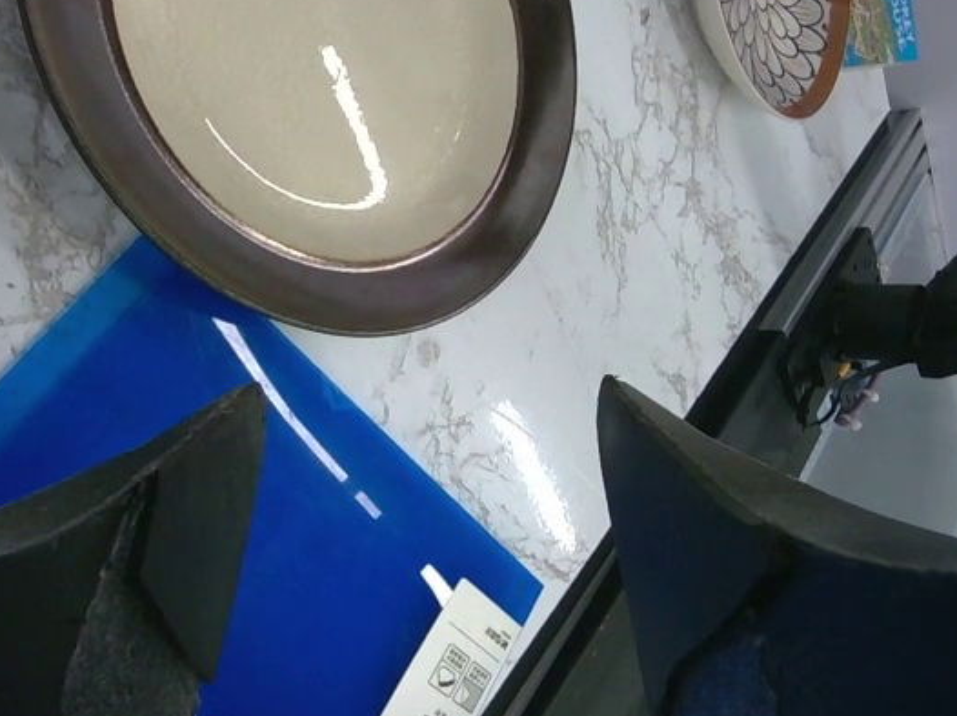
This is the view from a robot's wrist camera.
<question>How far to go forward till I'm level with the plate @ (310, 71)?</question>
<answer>0.161 m</answer>
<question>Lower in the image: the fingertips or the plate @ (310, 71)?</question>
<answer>The fingertips</answer>
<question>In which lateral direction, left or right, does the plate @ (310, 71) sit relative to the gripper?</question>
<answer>Left</answer>
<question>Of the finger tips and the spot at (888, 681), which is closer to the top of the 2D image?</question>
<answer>The finger tips</answer>
